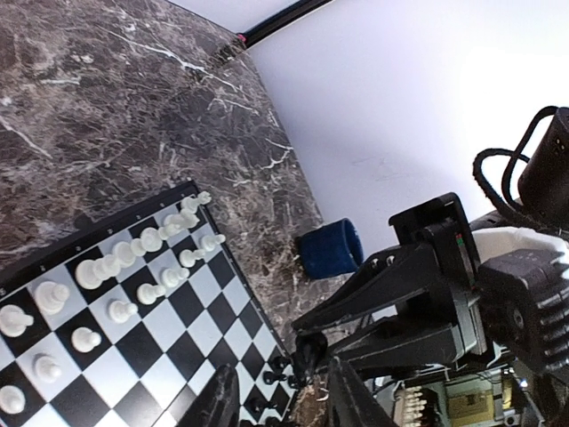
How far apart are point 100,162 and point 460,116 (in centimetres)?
67.1

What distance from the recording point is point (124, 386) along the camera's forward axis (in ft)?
0.55

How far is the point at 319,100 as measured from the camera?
683 millimetres

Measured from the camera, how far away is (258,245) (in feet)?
1.33

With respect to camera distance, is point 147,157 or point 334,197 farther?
point 334,197

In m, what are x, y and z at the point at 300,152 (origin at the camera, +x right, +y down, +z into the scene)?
(0.059, -0.150, 0.726)

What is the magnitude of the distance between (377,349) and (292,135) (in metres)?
0.64

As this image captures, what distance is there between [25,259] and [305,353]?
173mm

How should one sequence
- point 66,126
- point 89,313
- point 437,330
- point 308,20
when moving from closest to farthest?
point 437,330 < point 89,313 < point 66,126 < point 308,20

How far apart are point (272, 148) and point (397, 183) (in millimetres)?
302

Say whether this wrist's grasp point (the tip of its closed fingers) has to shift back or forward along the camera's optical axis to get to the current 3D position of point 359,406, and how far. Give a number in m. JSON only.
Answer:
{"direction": "back", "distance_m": 0.028}

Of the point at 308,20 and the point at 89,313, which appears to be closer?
the point at 89,313

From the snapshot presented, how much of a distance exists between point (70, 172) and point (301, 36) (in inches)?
25.80

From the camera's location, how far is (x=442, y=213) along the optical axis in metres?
0.15

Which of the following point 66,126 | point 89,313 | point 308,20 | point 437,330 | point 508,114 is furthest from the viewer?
point 308,20

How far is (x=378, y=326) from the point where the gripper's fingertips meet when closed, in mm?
101

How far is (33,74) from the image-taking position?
7.23 inches

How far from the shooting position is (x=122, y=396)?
0.16 meters

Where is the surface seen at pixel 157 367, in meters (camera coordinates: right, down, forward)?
(-0.089, 0.114, 0.196)

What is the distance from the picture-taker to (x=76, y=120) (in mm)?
219

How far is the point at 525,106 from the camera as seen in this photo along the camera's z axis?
49.0cm

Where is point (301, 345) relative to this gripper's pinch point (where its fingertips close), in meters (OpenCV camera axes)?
(0.010, 0.011, 0.051)

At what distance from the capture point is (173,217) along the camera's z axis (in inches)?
10.02

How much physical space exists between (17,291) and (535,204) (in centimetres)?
30.9

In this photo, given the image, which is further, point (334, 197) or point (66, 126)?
point (334, 197)

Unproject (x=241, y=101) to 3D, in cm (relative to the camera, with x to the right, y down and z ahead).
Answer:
(-6.2, -19.9, 51.3)

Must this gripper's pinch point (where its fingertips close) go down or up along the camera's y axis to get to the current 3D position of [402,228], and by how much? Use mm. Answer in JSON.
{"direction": "up", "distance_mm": 46}
